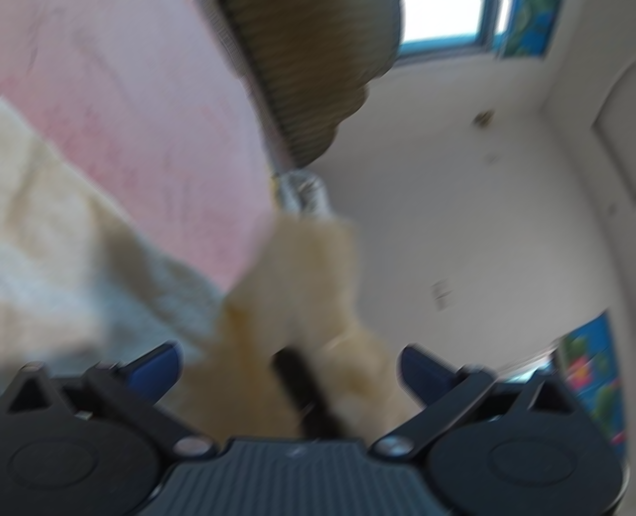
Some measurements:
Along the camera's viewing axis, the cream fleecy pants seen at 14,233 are 0.3ft out.
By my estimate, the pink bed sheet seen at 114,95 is 0.7ft from the camera.
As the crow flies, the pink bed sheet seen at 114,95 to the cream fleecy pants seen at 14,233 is 0.5ft.
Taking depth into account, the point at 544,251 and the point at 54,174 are 8.7ft apart.
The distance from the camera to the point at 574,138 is 6.9ft.
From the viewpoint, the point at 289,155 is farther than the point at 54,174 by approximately 6.8ft.
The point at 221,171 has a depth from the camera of 1.5ft.
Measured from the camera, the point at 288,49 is 4.9ft away.
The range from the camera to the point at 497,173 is 7.7ft.
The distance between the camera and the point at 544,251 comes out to 6.9ft.
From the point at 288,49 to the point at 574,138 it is 7.6ft.
